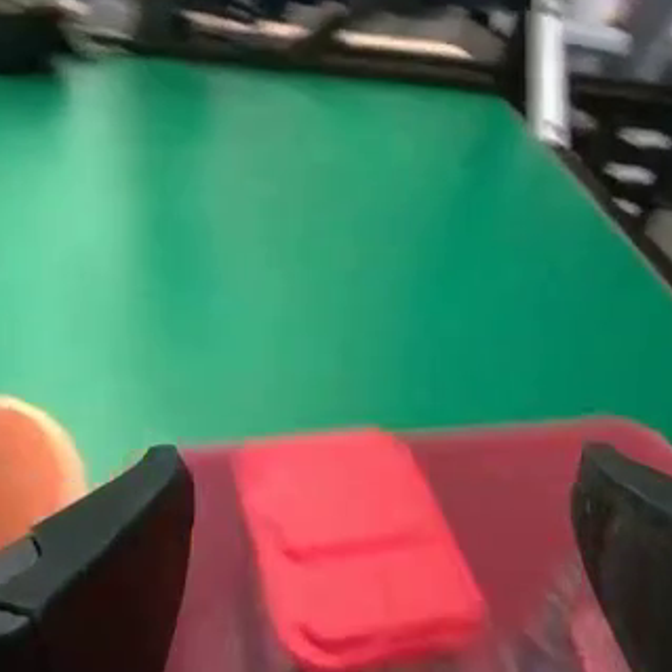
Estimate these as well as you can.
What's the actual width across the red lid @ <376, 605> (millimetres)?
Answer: 51 millimetres
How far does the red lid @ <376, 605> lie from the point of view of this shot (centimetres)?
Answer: 16.0 centimetres
